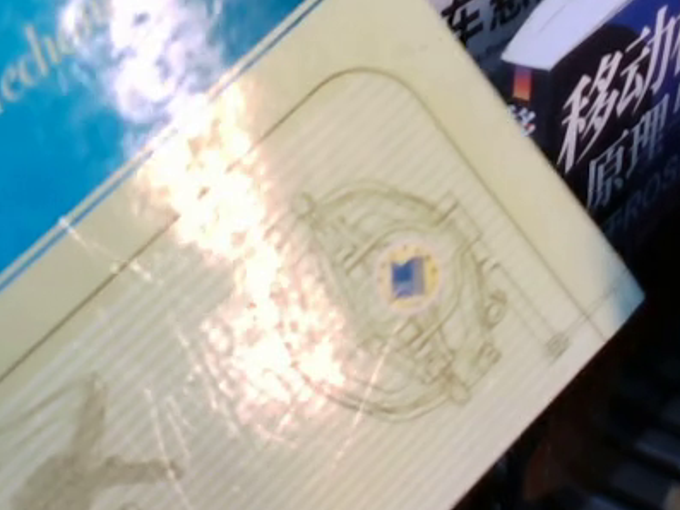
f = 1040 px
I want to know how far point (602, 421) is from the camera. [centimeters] 40.5cm
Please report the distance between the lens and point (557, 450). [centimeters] 39.2cm
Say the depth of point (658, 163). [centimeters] 35.2cm
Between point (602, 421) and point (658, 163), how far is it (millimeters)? 109mm
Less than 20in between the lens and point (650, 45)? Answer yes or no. Yes
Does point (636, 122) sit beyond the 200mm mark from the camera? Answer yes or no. Yes
